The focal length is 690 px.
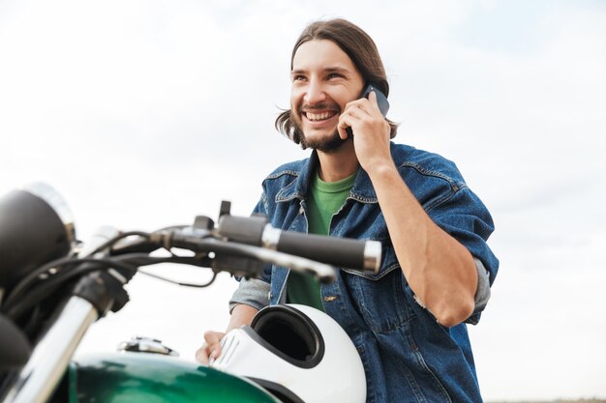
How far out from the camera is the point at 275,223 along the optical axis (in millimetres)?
3117

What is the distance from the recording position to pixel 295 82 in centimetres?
326

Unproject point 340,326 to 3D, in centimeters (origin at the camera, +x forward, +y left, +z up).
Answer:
(236, -13, -42)

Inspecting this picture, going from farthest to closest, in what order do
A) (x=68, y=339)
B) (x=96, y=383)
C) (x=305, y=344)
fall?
(x=305, y=344), (x=96, y=383), (x=68, y=339)

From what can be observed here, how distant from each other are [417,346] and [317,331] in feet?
2.18

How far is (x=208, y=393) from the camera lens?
130 cm

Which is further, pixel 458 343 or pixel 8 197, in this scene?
pixel 458 343

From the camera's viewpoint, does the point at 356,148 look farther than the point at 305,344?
Yes

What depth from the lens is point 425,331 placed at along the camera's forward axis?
252 centimetres

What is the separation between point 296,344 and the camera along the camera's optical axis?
2082 mm

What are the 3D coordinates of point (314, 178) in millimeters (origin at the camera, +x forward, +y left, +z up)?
(3129, -50, 105)

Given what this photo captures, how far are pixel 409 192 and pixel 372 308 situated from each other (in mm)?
444

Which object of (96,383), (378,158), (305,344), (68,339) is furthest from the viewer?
(378,158)

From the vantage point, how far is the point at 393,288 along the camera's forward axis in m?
2.54

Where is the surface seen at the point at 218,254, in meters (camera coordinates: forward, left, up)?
(1.19, 0.14, -0.09)

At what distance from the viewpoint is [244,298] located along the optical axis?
305 cm

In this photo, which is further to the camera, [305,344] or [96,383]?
[305,344]

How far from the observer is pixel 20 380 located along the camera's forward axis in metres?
1.00

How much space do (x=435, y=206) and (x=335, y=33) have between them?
1119 millimetres

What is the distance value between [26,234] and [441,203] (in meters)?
1.81

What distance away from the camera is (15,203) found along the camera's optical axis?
1123 mm

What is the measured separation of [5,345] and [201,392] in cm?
49

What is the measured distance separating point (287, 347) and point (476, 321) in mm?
916
